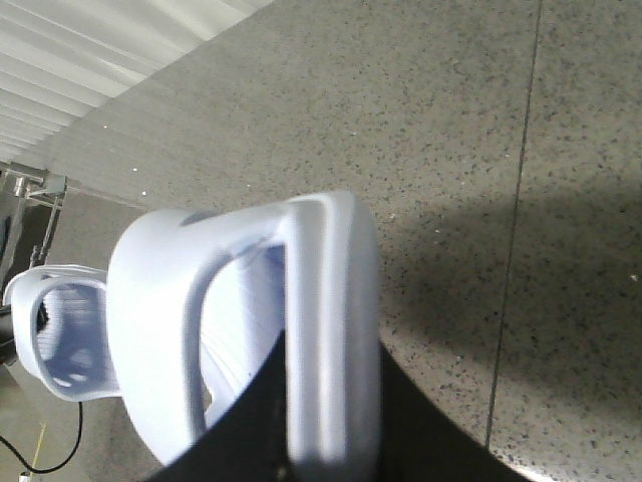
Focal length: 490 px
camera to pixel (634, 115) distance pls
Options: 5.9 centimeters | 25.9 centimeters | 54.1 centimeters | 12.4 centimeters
25.9 centimeters
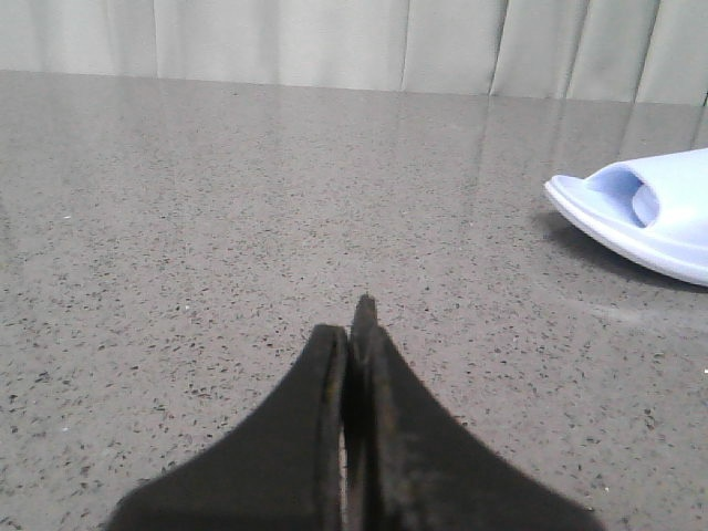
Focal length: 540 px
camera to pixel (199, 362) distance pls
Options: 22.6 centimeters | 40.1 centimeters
22.6 centimeters
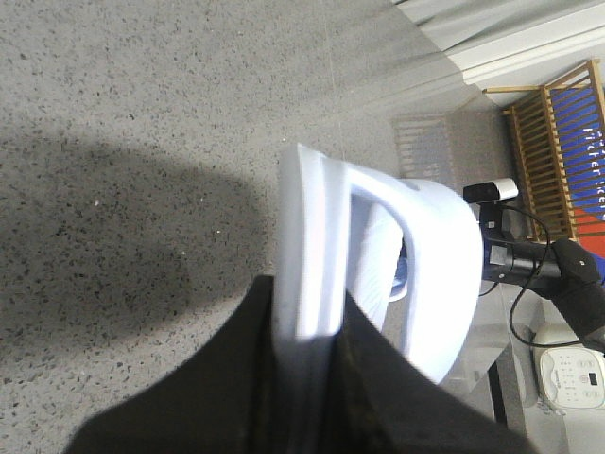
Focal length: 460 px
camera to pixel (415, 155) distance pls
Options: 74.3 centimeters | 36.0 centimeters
74.3 centimeters
